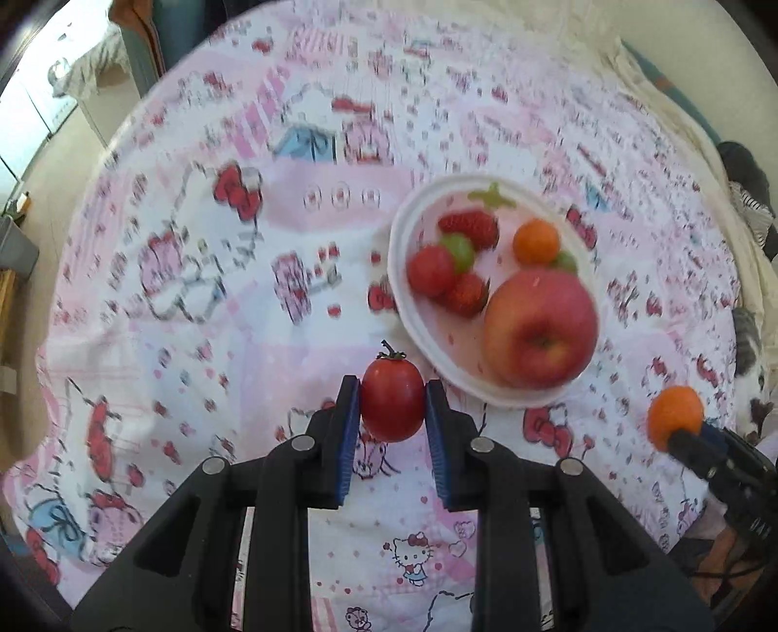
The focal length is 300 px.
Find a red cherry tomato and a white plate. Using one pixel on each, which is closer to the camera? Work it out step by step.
Red cherry tomato: at (392, 406), depth ≈ 11.4 cm
White plate: at (397, 272), depth ≈ 19.3 cm
Compare the depths: 11.4 < 19.3
Closer: red cherry tomato
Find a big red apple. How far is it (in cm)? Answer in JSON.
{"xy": [540, 328], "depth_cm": 15.4}
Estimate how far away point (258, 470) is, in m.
0.071
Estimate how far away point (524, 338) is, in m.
0.159
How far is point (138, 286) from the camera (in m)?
0.156
